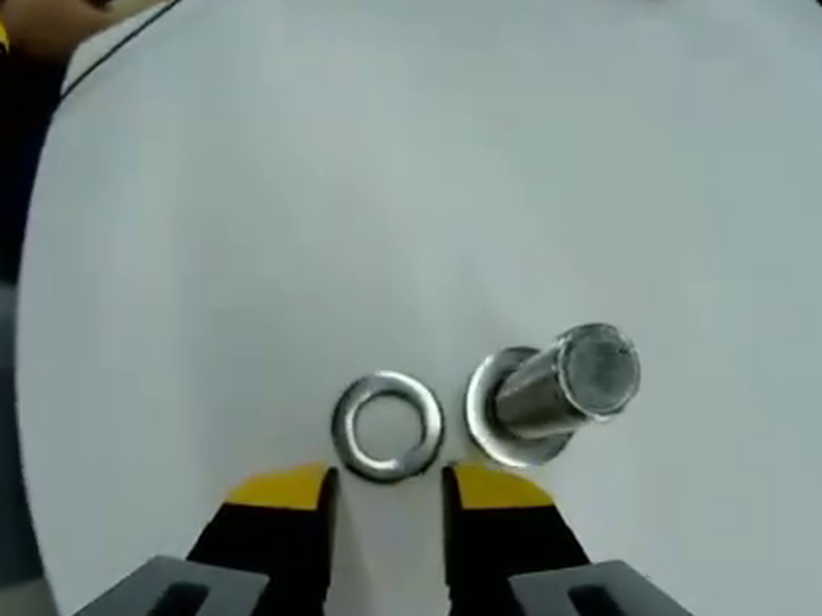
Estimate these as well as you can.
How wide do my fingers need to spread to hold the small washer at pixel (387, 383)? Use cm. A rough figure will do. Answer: Probably around 4 cm.
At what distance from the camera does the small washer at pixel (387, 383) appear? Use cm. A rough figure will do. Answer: 14 cm, roughly.
